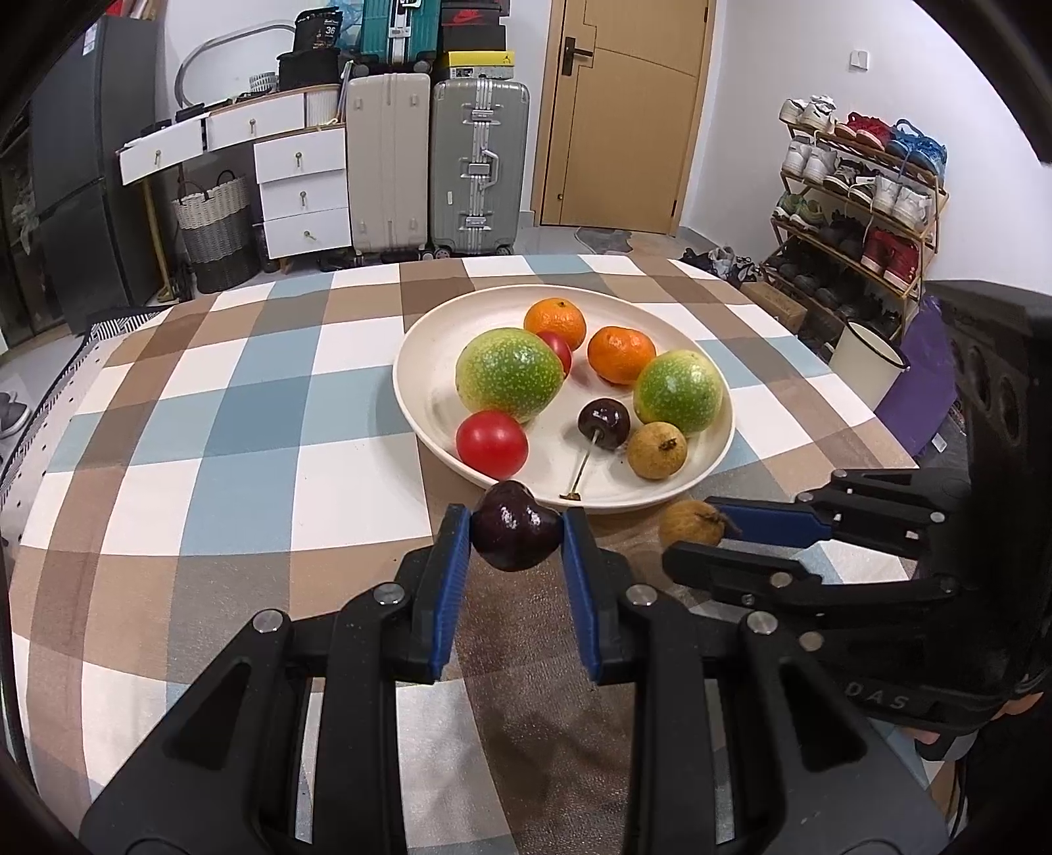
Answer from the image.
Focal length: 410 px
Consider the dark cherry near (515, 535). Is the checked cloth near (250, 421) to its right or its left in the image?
left

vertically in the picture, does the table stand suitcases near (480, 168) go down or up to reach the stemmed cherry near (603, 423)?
down

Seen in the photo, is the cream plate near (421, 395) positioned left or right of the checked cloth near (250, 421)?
right

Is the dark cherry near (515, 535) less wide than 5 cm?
yes

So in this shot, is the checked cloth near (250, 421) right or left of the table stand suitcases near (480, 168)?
left

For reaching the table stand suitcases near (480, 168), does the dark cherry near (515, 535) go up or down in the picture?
up

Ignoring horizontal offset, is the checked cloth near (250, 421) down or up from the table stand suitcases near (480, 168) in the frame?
down

